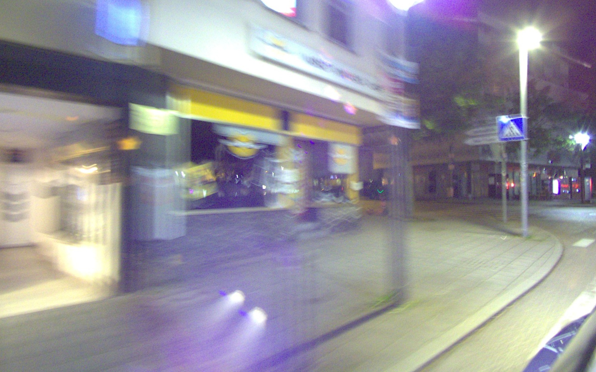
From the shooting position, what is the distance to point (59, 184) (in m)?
6.12

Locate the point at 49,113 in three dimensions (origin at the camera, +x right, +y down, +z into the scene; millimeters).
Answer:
(-3721, -1053, 4840)

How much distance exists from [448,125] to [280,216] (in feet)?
29.0

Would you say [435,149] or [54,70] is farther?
[435,149]

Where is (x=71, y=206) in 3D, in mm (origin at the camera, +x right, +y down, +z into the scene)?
(-3873, 345, 5551)

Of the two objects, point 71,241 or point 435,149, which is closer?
point 71,241

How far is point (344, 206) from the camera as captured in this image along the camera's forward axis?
9792 mm

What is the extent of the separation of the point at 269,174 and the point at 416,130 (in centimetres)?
651

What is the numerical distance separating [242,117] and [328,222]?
12.4ft

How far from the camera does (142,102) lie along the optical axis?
4577 mm

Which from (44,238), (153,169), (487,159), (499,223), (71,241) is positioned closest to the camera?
(153,169)

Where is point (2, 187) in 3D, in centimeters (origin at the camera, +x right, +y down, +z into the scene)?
(-749, 3, 819)

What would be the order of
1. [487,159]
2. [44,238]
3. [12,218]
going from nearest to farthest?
[12,218], [44,238], [487,159]

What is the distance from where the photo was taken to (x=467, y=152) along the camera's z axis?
2728cm

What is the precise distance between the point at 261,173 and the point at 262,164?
0.66 feet

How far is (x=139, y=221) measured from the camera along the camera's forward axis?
448 cm

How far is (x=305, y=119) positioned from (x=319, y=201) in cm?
222

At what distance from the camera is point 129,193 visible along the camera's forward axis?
452 centimetres

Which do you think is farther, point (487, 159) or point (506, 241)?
point (487, 159)

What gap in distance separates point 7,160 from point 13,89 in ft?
19.8

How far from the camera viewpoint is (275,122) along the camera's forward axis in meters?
7.88

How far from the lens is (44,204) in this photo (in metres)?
9.04

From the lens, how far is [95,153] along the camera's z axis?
4.90 m
